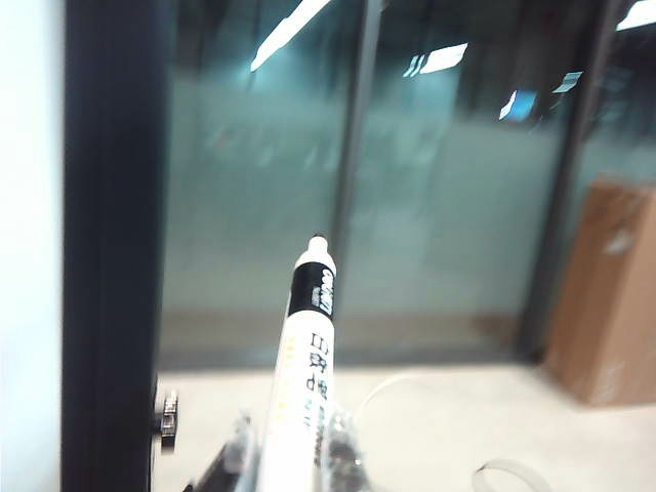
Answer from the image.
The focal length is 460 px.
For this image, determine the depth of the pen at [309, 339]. 0.11 metres
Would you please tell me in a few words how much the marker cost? Sorry, the photo can't show that.
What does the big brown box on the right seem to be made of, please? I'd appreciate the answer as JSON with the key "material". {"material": "cardboard"}
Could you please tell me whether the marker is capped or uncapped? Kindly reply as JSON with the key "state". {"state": "uncapped"}
